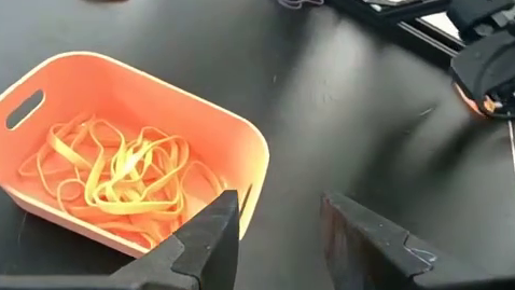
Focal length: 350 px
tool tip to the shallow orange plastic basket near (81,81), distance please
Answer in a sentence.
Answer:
The straight-line distance between the gripper tips and the shallow orange plastic basket near (81,81) is 18.7 centimeters.
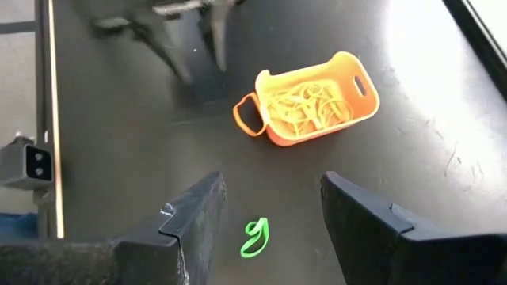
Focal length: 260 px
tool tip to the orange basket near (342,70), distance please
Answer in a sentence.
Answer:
The straight-line distance between the gripper tips and the orange basket near (342,70) is 32.4 centimeters.
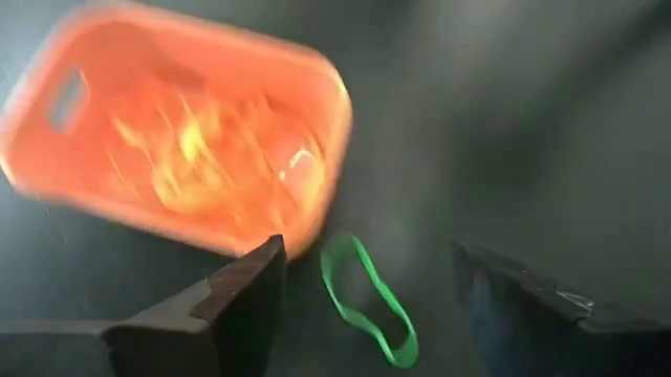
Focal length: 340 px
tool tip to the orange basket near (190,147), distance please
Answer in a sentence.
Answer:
The straight-line distance between the gripper tips and the orange basket near (190,147) is 13.8 centimeters.
